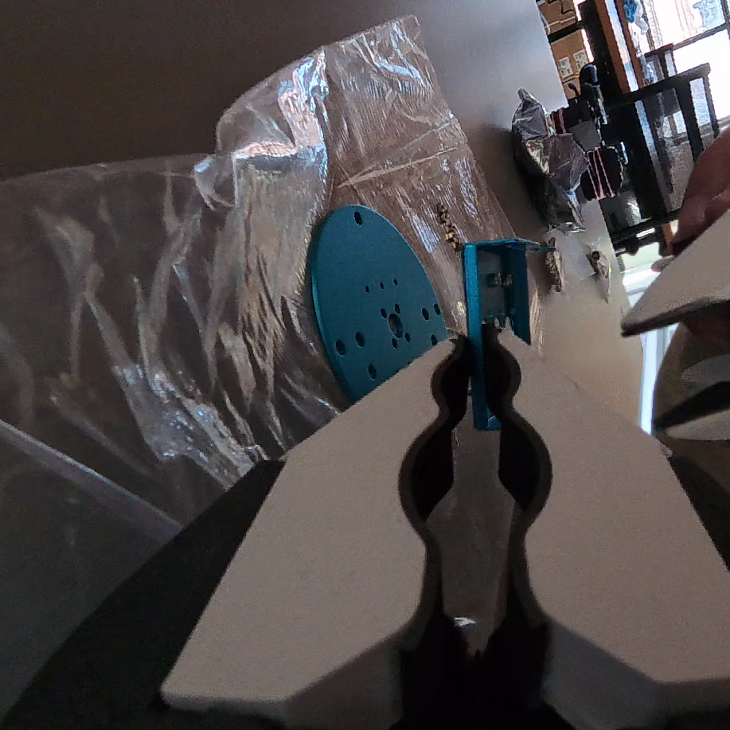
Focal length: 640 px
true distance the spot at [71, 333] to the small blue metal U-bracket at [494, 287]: 8.5 cm
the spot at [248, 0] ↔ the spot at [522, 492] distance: 16.3 cm
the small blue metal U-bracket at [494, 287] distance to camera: 14.6 cm
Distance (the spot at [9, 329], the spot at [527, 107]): 40.2 cm
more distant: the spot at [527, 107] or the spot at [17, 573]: The spot at [527, 107]
